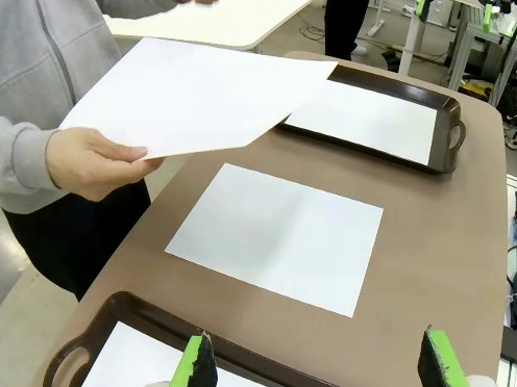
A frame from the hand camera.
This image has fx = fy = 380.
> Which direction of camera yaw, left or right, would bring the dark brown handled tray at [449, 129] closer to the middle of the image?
Right.
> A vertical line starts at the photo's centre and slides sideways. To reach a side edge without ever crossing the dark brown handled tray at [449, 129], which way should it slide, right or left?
Left.
